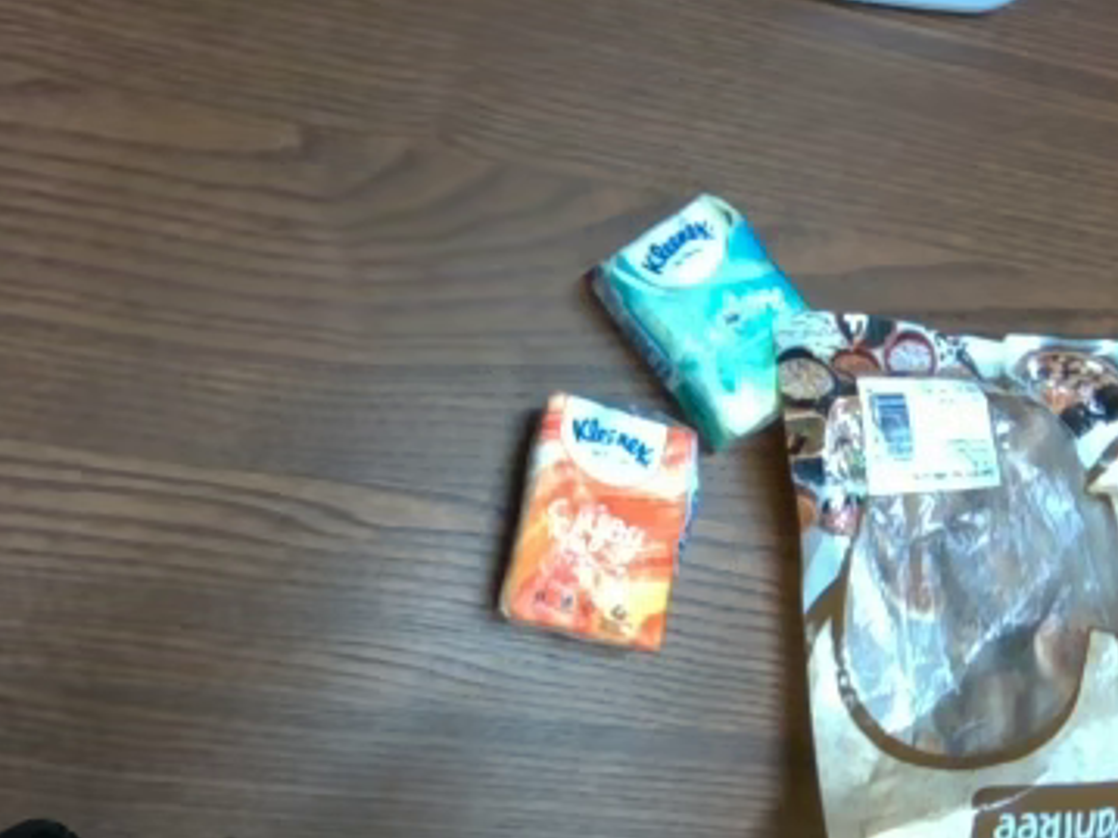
* **width of the orange packet @ x=611, y=490 in scene (centimeters):** 5.3
* **the teal packet @ x=692, y=291 measured width (centimeters):** 5.4
